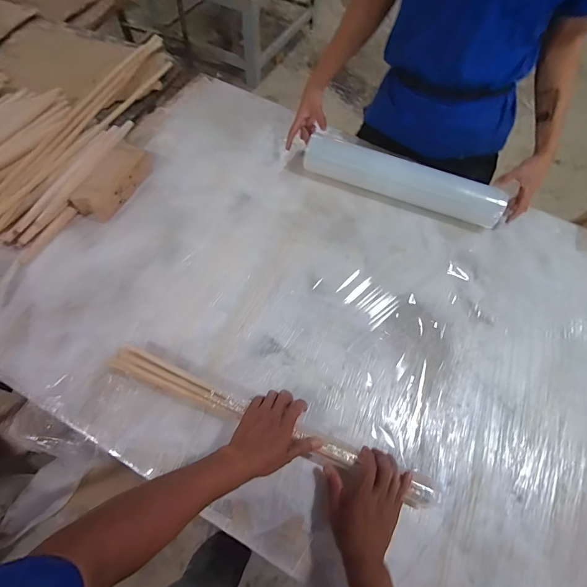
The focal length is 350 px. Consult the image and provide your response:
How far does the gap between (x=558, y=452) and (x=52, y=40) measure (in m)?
1.695

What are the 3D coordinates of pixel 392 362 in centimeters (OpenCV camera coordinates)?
(20.2, 14.1, 71.8)

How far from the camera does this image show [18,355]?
691mm

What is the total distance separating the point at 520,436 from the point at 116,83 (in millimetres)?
1344

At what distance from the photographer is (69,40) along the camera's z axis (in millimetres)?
1096

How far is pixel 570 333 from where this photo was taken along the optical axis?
30.17 inches

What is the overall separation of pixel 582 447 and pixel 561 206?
1.837m

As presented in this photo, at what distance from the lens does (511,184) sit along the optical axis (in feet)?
2.811

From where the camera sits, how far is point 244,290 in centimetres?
76.9

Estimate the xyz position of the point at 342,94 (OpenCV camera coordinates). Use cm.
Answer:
(34.8, -140.8, 248.3)

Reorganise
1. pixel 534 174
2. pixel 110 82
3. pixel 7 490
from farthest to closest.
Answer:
pixel 7 490 → pixel 110 82 → pixel 534 174

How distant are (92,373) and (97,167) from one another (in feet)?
1.652

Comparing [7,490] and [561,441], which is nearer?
[561,441]

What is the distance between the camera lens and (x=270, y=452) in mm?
562

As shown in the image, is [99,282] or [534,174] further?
[534,174]

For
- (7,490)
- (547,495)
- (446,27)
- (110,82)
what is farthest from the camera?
(7,490)

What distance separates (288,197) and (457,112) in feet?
1.490

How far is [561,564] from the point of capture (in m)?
0.579

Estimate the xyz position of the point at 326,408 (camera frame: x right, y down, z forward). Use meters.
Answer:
(0.062, 0.222, 0.674)

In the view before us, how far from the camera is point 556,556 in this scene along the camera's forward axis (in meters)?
0.583

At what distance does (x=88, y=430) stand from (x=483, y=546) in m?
0.715

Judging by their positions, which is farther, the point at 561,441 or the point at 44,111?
the point at 44,111

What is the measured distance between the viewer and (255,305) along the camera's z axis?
2.485ft
